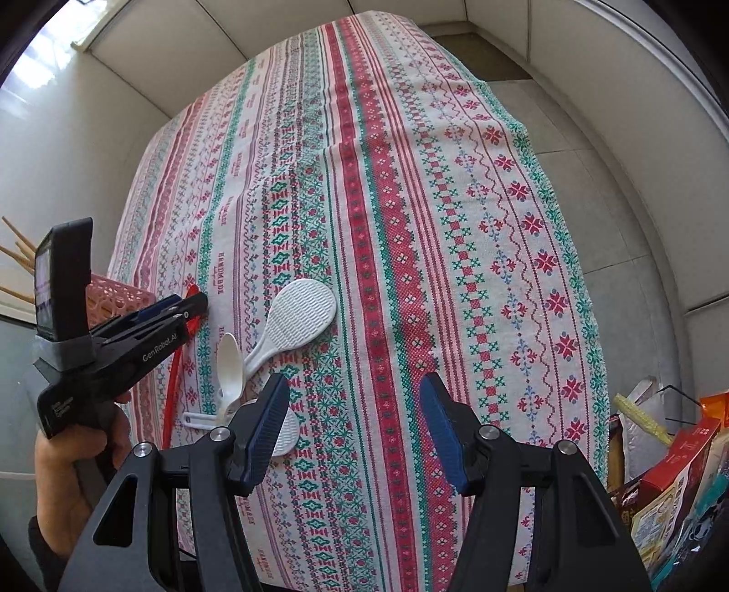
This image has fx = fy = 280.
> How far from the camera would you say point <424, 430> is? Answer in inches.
6.4
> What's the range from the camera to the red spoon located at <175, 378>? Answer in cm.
23.3
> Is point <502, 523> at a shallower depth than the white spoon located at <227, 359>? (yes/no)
yes
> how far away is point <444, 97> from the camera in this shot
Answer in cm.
21.2
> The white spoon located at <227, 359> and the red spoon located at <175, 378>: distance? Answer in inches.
3.8
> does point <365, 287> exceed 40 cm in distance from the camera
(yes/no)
no
